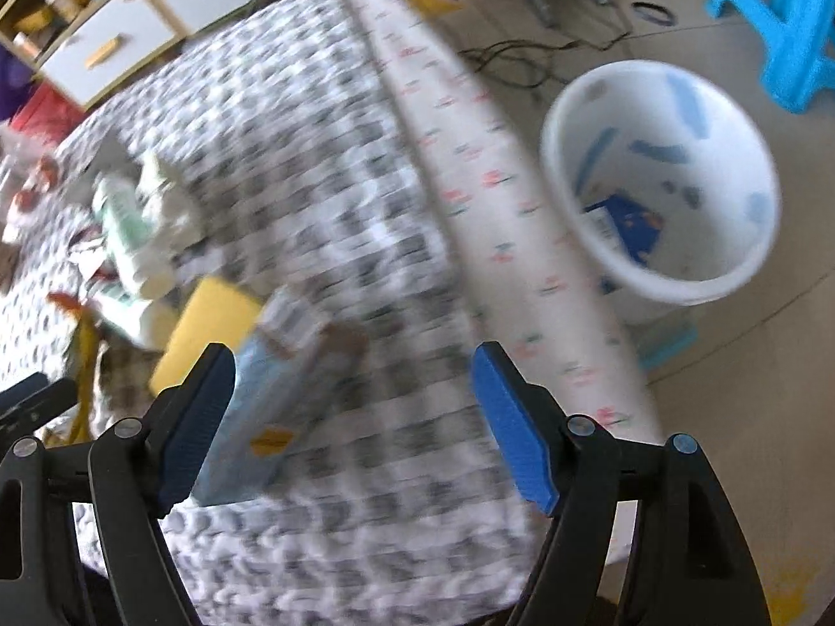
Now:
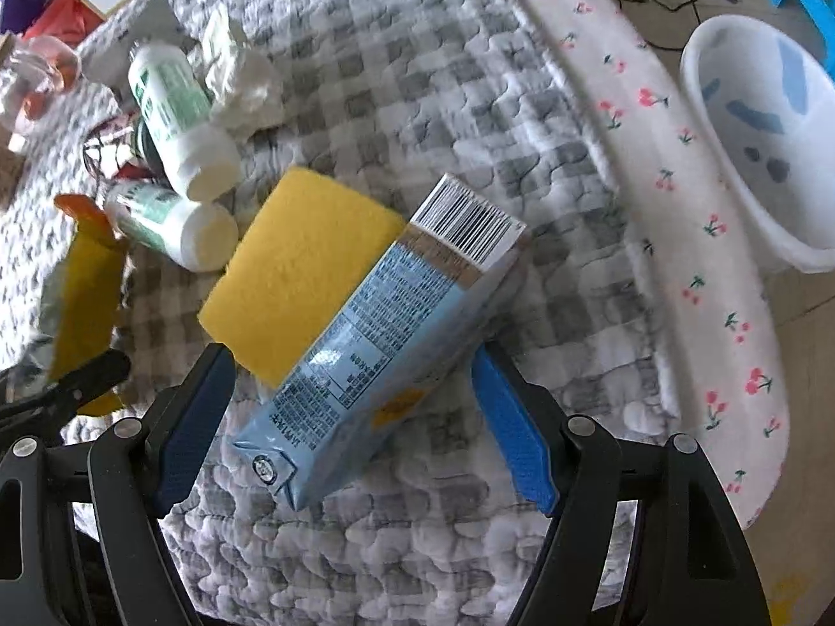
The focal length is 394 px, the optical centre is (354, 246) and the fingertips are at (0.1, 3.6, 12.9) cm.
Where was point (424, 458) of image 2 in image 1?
[306, 482]
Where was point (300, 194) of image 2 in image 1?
[208, 297]
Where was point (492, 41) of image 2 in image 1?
[360, 151]
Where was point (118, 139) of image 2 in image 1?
[92, 247]
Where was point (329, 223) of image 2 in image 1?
[225, 317]
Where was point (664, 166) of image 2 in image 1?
[502, 241]
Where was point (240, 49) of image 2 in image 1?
[165, 189]
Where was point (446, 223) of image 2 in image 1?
[275, 319]
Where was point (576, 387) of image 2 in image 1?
[412, 430]
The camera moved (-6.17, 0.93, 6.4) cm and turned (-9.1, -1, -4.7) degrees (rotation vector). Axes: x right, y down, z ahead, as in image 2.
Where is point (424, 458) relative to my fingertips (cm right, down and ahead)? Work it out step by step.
Match in image 1: (306, 482)
Lens distortion: too large to triangulate
Depth by eye ≈ 14.3 cm
Right of the camera ≈ 2.9 cm
Down from the camera ≈ 8.7 cm
Offset = (right, down, depth) - fingertips = (2.9, 8.7, 14.3) - (0.1, 3.6, 12.9) = (2.8, 5.1, 1.4) cm
Between the fingers? no
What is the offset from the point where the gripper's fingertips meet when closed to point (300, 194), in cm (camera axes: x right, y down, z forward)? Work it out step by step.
Match in image 1: (208, 297)
Lens distortion: too large to triangulate
Depth by eye ≈ 16.4 cm
Right of the camera = (x - centre x) * depth / focal length = (300 - 354) * 16.4 / 394 = -2.2 cm
Down from the camera = (y - centre y) * depth / focal length = (194 - 246) * 16.4 / 394 = -2.2 cm
Offset = (right, down, depth) - fingertips = (-2.2, -2.2, 16.4) - (0.1, 3.6, 12.9) = (-2.3, -5.8, 3.5) cm
Between the fingers? no
